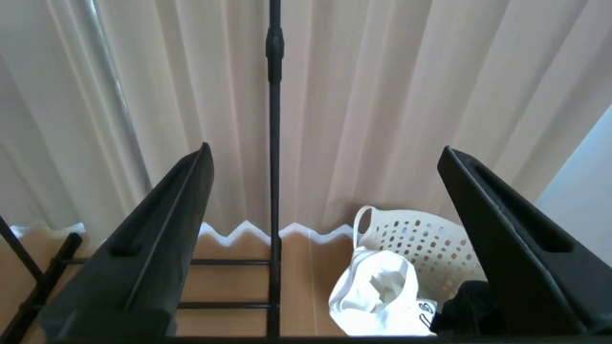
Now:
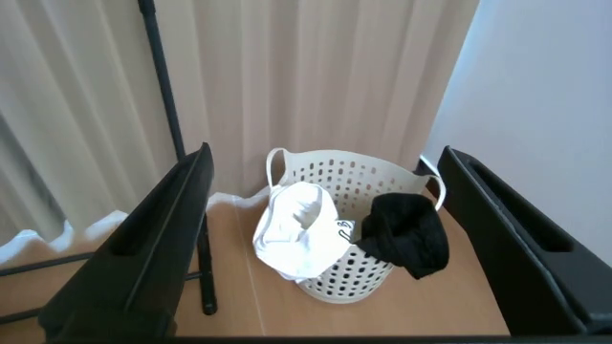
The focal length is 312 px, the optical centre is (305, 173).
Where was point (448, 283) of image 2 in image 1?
out of view
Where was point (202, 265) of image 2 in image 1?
[272, 296]
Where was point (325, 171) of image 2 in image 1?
[409, 230]
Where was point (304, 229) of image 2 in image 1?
[382, 303]
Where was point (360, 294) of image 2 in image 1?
out of view
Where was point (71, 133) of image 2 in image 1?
[183, 155]
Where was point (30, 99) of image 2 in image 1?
[158, 127]
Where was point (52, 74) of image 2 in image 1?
[178, 106]
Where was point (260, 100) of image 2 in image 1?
[355, 148]
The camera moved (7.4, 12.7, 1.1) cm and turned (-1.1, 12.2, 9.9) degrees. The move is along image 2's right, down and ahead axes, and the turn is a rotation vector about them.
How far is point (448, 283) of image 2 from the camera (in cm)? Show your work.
Match in image 1: out of view, so can't triangulate
Depth by eye ≈ 102.4 cm
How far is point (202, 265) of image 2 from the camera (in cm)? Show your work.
Match in image 1: (272, 296)
Lens distortion: small
Corrected for the turn = (272, 296) rotated by (1.1, -12.2, -9.9) degrees = (225, 304)
Parallax in y = 304 - 265 = 39 px
Pixels from centre = 304 - 173 = 131 px
Depth = (focal length * move down - pixels from centre * move ahead) / parallax = (312 * 12.7 - 131 * 1.1) / 39 = (3962.4 - 144.1) / 39 = 3818.3 / 39 = 97.9 cm
